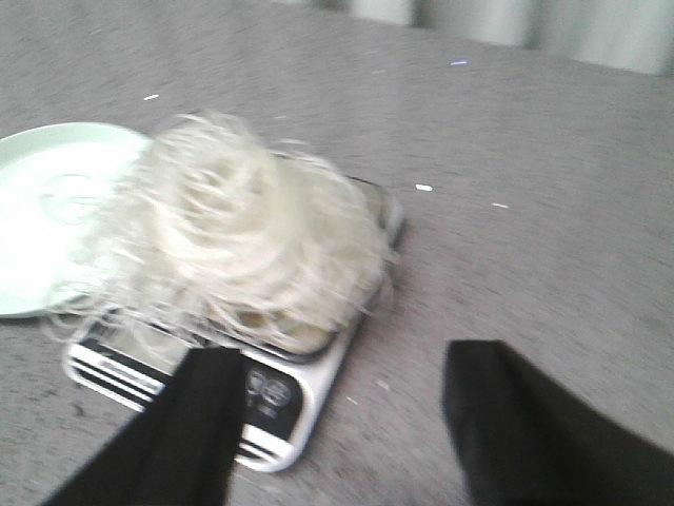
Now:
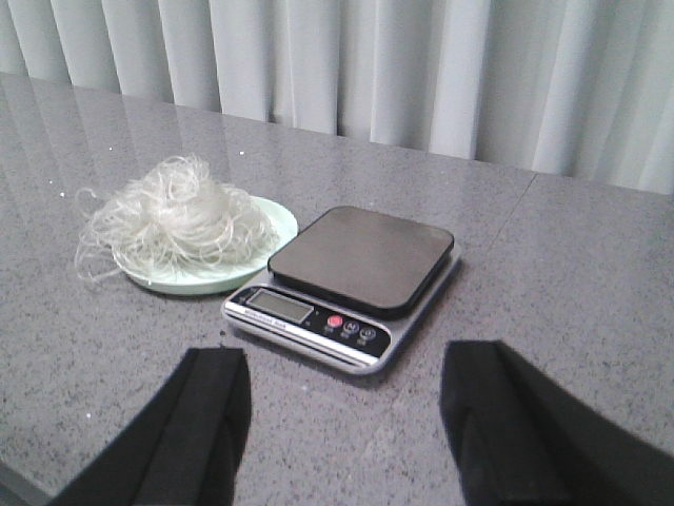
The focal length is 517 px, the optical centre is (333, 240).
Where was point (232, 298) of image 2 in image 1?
[81, 340]
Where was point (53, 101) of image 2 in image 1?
out of view
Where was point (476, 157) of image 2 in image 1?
[415, 22]
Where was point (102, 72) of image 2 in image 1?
out of view
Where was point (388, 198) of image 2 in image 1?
[301, 107]
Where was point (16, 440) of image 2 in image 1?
out of view
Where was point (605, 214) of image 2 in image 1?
[578, 115]
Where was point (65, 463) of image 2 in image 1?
out of view
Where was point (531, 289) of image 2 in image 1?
[489, 259]
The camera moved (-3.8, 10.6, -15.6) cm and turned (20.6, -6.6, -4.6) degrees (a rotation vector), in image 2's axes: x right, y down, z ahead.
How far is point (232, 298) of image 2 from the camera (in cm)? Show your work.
Same point in image 1: (81, 340)
Lens distortion: small
Corrected for the turn = (81, 340) rotated by (-20.6, 6.6, 4.6) degrees = (107, 524)
Shift in y = 524 - 298 = 226 px
Pixels from centre = 524 - 240 = 284 px
Depth = (focal length * move down - pixels from centre * move ahead) / shift = (517 * 10.6 - 284 * (-15.6)) / 226 = (5480.2 - (-4430.4)) / 226 = 9910.6 / 226 = 43.9 cm
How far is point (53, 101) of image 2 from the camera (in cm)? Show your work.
Same point in image 1: out of view, so can't triangulate
Estimated depth ~ 101.8 cm
